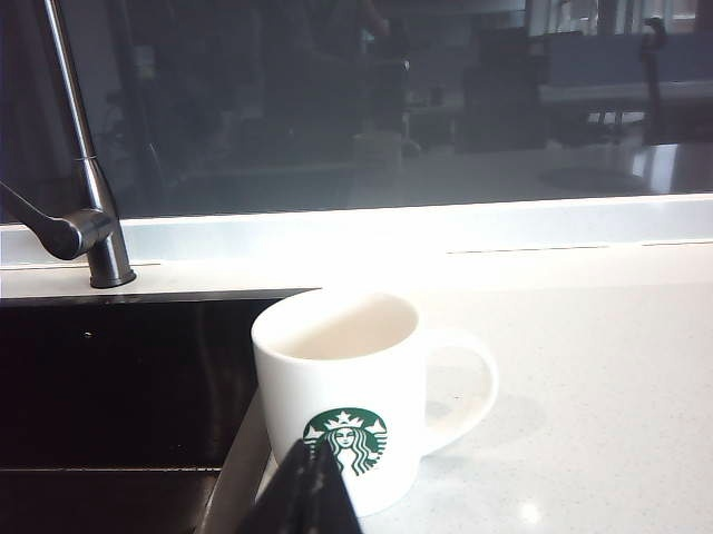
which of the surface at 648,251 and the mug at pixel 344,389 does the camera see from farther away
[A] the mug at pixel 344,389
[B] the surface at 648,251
B
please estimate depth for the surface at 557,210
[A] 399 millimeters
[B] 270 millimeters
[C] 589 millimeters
C
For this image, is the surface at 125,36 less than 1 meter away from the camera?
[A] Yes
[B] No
A
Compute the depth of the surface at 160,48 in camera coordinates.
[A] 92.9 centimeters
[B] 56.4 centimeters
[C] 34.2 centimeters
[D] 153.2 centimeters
B
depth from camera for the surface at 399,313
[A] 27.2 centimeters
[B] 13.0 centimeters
A
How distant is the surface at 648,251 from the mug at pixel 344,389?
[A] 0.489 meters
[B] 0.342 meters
A
